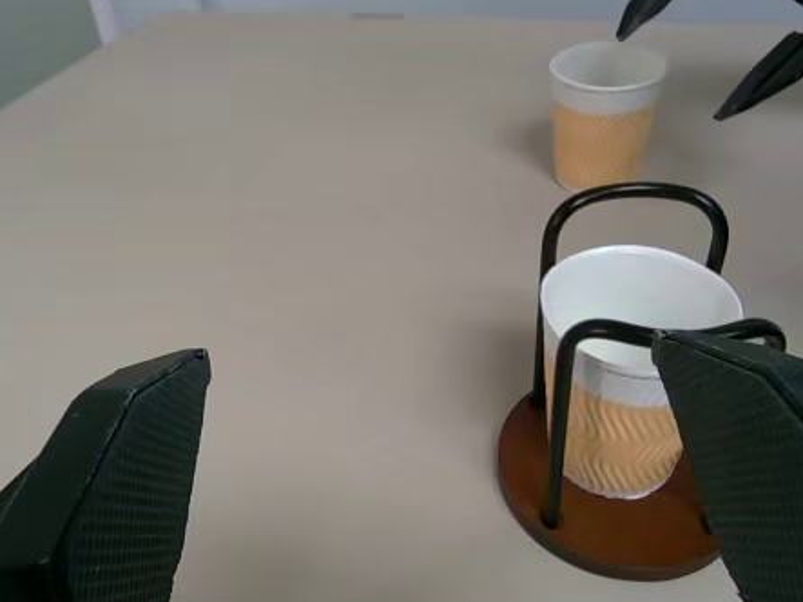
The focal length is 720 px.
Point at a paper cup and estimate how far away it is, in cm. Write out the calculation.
Location: (593, 124)
Edges: (554, 117), (653, 112)
Size in the image = sqrt((653 - 554)^2 + (117 - 112)^2) = 99 px
Actual size ≈ 5.7 cm
Distance = focal length * actual size / size in the image = 720 * 5.7 / 99 = 41.5 cm
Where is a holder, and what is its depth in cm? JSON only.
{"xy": [586, 537], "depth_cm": 27.3}
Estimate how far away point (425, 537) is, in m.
0.290
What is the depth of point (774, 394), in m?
0.075
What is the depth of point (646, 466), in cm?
26.7
